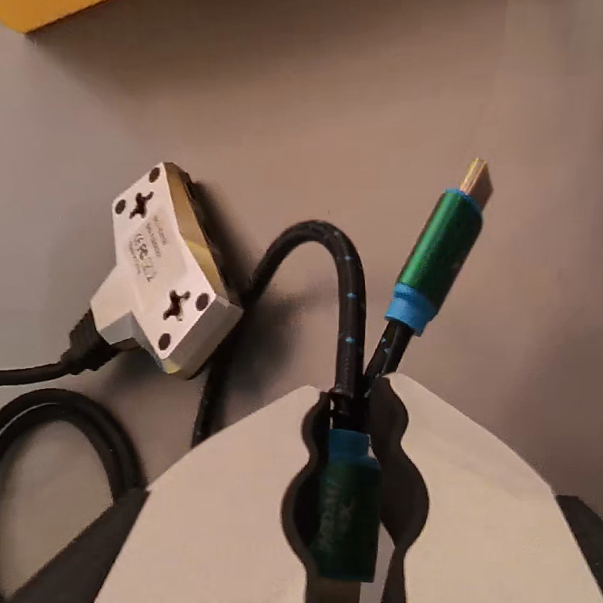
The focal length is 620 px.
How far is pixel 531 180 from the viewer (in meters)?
0.213

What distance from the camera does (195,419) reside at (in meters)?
0.269

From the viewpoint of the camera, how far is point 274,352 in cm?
25.4

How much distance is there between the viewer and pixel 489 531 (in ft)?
0.265

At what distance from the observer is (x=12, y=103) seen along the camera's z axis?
1.298 ft

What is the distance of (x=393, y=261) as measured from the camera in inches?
9.23

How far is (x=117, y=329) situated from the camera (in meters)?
0.272
